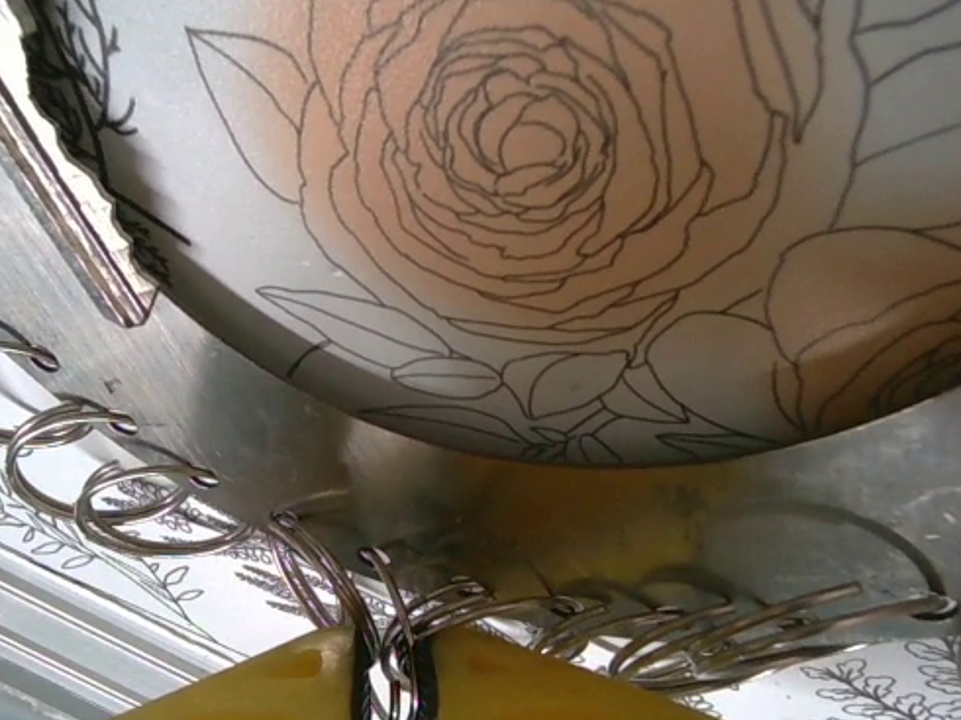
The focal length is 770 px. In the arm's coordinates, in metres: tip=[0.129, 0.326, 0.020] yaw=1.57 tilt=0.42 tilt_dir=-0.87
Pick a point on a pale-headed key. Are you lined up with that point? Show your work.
Pale-headed key: at (46, 154)
Where the gripper would land: (399, 644)
Error right in the image ≈ -0.034 m
Error up in the image ≈ 0.058 m
Image right, in the arm's axes = (cos(yaw), sin(yaw)) = (cos(1.57), sin(1.57)) = (0.001, 1.000)
Image up, in the arm's axes = (-sin(yaw), cos(yaw)) = (-1.000, 0.001)
Move = error right * image right + error up * image up = -0.034 * (0.001, 1.000) + 0.058 * (-1.000, 0.001) = (-0.058, -0.034) m
Target = tip + move = (0.129, 0.326) + (-0.058, -0.034) = (0.071, 0.292) m
Length of the move = sqrt((-0.058)^2 + (-0.034)^2) = 0.067 m
Lined up (within 0.02 m)? 0.067 >= 0.02, so no
